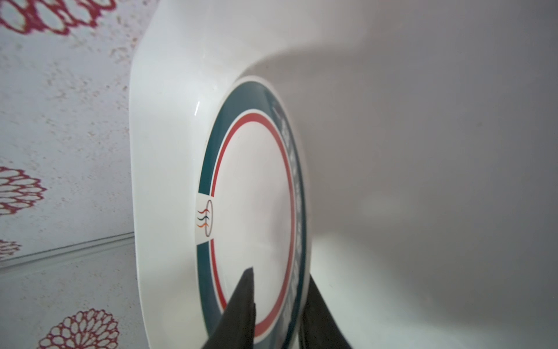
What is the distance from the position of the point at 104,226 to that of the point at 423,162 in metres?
0.75

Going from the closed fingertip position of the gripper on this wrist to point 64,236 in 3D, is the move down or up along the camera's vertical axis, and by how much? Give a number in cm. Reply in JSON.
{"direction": "down", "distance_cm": 11.3}

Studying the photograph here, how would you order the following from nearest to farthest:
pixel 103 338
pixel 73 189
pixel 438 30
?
pixel 438 30, pixel 73 189, pixel 103 338

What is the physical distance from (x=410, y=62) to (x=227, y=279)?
0.18 metres

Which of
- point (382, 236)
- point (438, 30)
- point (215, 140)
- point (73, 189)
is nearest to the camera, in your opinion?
point (438, 30)

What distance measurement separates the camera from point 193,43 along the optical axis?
0.14 meters

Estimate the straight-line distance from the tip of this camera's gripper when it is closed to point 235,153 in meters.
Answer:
0.10

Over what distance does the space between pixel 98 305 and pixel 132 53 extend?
72.2cm

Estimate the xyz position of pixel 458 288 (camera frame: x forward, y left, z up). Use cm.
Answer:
(7.4, -6.9, -4.1)

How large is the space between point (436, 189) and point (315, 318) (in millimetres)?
64

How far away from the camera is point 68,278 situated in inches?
22.52

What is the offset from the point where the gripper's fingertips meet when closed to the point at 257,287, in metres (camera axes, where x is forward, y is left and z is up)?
(0.044, 0.014, -0.026)

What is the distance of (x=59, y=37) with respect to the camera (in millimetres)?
183

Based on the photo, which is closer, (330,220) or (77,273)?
(330,220)

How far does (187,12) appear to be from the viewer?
0.11 metres

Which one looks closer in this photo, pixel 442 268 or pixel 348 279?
pixel 442 268

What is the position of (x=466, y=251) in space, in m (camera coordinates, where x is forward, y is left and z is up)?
(0.072, -0.070, -0.028)

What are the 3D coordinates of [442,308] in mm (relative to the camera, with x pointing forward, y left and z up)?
(78, -66, -51)

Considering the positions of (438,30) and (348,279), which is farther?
(348,279)

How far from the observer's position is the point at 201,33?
0.12 m

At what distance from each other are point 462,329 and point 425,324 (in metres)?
0.01

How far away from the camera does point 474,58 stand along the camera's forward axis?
6.6 cm

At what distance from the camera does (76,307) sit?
1.829 ft

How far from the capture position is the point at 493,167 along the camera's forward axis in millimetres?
65

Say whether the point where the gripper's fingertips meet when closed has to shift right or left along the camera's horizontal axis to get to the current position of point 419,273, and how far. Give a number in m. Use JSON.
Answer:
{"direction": "right", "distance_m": 0.060}

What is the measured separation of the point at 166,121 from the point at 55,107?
15.2 cm

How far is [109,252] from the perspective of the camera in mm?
648
